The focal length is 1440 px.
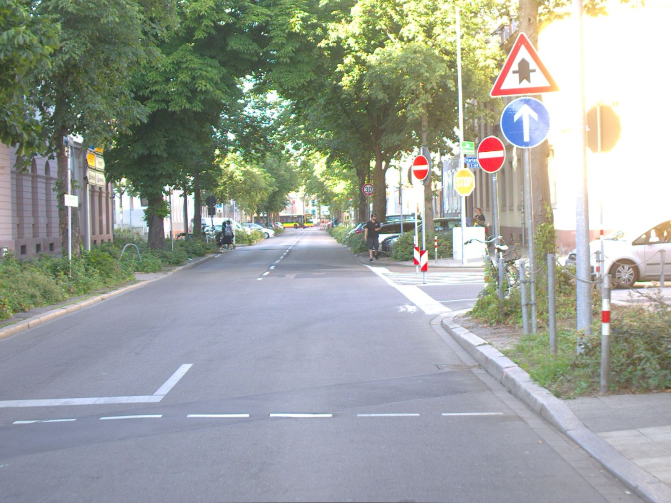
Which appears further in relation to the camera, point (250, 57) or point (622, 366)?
point (250, 57)

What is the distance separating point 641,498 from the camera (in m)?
8.20

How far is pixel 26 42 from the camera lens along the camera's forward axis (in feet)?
72.8

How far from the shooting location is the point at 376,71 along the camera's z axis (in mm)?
54997

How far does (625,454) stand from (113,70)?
26051 millimetres

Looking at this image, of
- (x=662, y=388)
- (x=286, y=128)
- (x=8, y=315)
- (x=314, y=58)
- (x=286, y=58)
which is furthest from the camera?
(x=286, y=128)

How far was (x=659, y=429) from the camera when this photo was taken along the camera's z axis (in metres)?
10.3

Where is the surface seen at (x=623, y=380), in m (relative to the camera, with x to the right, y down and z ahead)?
(2.47, 1.10, 12.35)

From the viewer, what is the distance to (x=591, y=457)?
958cm

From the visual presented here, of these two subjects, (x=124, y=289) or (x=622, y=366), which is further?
(x=124, y=289)

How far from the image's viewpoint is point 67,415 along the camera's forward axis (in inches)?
470

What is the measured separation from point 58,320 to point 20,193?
93.2 feet

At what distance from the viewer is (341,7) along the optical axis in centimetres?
5076

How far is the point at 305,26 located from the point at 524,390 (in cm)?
3712

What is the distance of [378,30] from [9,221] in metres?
14.9

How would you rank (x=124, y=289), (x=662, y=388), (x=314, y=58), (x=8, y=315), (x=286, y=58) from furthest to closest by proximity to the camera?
(x=286, y=58), (x=314, y=58), (x=124, y=289), (x=8, y=315), (x=662, y=388)

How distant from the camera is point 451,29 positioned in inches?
1963

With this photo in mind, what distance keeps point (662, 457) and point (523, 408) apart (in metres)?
2.96

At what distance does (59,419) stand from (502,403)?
378 cm

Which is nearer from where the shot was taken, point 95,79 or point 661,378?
point 661,378

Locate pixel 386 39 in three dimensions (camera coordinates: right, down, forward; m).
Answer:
(1.85, -7.60, 51.91)

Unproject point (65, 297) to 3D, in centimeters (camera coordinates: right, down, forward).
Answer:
(-540, 91, 2867)

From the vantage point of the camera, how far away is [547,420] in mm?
11415
